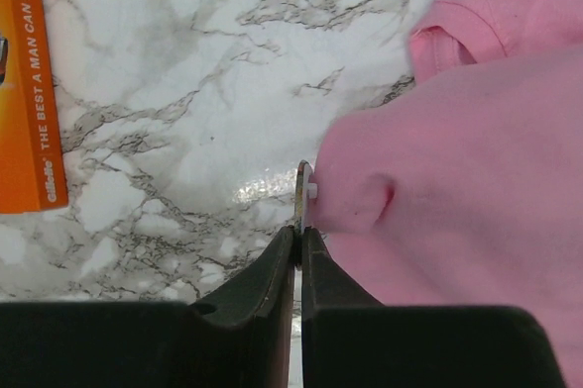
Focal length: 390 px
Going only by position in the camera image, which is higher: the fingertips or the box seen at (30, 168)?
The box seen at (30, 168).
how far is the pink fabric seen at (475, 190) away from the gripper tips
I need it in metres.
0.109 meters.
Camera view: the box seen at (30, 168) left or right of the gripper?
Left.
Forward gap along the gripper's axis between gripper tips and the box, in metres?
0.097 meters.
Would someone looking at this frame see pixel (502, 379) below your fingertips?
Yes.
